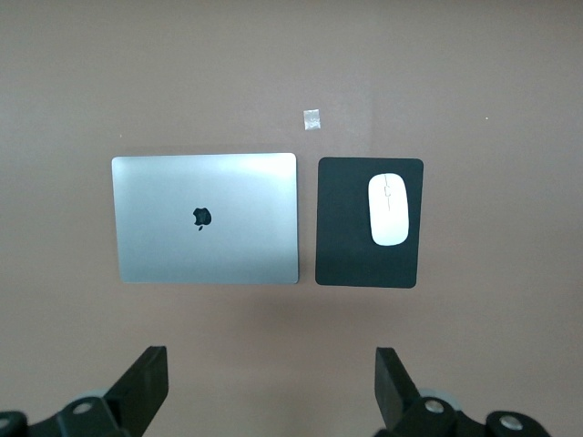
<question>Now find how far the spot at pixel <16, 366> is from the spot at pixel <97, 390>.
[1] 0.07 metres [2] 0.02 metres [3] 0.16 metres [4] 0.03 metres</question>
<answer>[3]</answer>
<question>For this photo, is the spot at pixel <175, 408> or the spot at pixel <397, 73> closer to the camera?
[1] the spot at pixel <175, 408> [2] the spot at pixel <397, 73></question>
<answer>[2]</answer>
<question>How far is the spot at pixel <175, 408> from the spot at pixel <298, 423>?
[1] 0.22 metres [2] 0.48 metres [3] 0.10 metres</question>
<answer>[1]</answer>
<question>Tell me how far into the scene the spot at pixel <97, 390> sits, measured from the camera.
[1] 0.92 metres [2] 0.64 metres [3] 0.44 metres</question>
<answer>[2]</answer>
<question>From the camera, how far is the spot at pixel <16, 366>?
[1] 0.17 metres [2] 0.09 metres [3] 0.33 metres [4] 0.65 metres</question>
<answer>[4]</answer>
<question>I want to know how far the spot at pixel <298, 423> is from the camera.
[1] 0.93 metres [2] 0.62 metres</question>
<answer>[2]</answer>
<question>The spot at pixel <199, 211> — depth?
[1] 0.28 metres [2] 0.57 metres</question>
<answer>[2]</answer>
